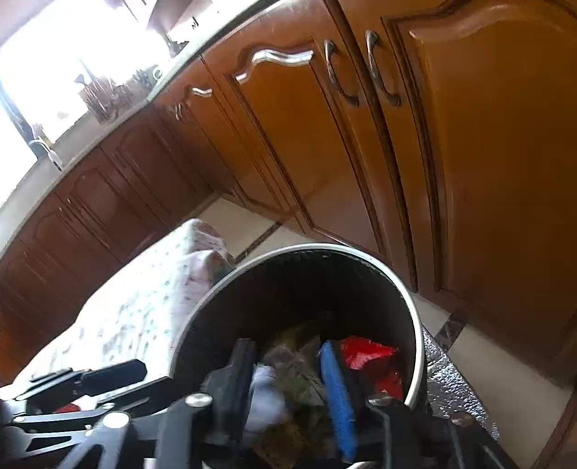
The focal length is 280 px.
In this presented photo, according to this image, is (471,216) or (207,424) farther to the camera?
(471,216)

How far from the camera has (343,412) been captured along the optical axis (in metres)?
0.073

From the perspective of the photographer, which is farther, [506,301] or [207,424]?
[506,301]

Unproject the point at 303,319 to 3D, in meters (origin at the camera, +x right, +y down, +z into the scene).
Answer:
(0.016, 0.088, 0.282)

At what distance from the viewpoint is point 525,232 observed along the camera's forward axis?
28.8 cm

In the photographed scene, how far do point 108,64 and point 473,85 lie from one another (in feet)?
7.364

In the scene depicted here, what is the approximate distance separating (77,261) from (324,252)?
1649 millimetres

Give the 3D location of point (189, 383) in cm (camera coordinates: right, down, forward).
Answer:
(-8.5, 12.4, 20.4)

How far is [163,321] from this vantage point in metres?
0.295

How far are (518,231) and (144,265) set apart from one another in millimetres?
708

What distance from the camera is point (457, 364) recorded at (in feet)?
1.686

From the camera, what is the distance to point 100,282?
140.7 cm

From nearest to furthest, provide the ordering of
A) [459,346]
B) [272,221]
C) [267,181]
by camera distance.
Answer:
[459,346]
[267,181]
[272,221]

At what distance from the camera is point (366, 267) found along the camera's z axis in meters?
0.209

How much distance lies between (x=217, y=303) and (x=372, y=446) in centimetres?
21.5

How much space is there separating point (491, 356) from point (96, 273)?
185.8 cm

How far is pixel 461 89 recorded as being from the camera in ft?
0.814

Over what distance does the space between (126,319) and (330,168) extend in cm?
48.1

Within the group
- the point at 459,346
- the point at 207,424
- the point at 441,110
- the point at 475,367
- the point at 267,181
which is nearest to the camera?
the point at 207,424

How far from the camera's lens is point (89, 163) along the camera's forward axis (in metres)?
1.213

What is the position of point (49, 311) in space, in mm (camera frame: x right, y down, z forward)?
(-1485, 410, 1226)

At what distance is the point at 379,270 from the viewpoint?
19.8 cm

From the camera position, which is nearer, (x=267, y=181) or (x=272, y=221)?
(x=267, y=181)
